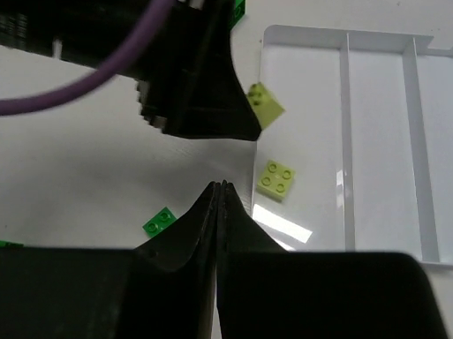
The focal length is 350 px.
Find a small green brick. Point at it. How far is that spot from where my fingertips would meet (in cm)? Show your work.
Where the fingertips would meet: at (221, 191), depth ≈ 14.9 cm
Small green brick: at (275, 180), depth ≈ 36.3 cm
Forward = object depth − fingertip depth = 36.3 − 14.9 = 21.4 cm
Right of the fingertips ≈ 4.8 cm
Down from the fingertips ≈ 1.3 cm
Total distance = √(forward² + right² + down²) = √(21.4² + 4.8² + 1.3²) = 22.0 cm
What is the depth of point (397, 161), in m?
0.39
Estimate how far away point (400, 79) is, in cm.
42.6
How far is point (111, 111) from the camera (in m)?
0.41
